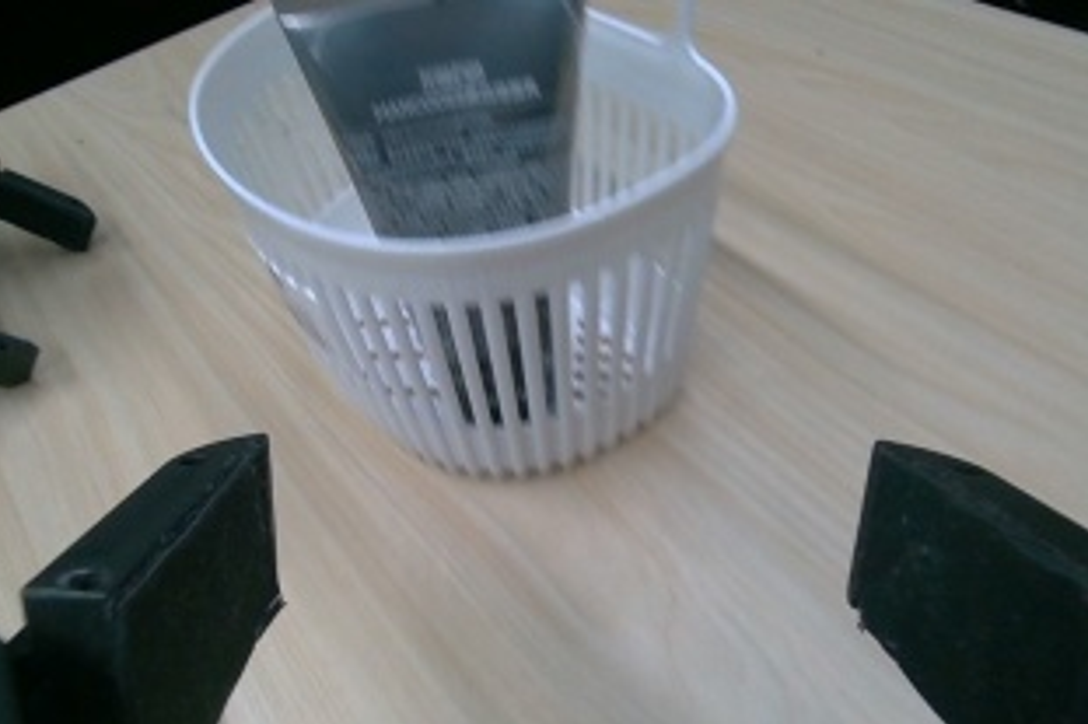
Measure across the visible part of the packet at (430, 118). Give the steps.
Actual span ≈ 6.0 cm
Edges: (327, 118), (575, 118)
Span in the image = 575 − 327 = 248 px
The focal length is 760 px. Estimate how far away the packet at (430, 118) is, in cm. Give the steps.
Depth = focal length × actual span / span in the image = 760 × 6.0 / 248 = 18.4 cm
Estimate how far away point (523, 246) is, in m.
0.164
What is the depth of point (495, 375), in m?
0.199
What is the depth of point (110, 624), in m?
0.062
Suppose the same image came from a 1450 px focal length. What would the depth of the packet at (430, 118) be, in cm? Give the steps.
Depth = focal length × actual span / span in the image = 1450 × 6.0 / 248 = 35.1 cm
